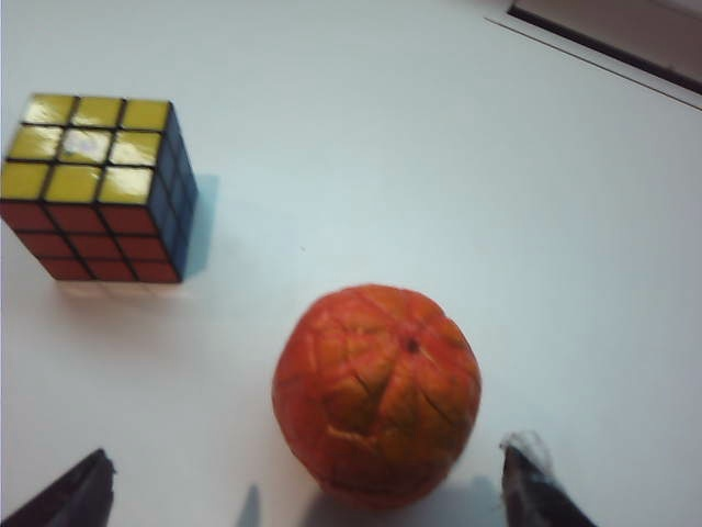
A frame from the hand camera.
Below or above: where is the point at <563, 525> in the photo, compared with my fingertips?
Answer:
Below.
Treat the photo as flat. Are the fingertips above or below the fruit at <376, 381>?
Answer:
Below.
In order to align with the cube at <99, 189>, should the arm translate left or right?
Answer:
Left.
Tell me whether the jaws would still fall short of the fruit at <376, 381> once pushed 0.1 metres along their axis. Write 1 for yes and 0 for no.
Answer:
0
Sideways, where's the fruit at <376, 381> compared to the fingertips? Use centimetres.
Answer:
Right by 1.4 centimetres.
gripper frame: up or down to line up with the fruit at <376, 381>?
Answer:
Down.
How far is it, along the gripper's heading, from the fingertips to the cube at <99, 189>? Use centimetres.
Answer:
10.9 centimetres.
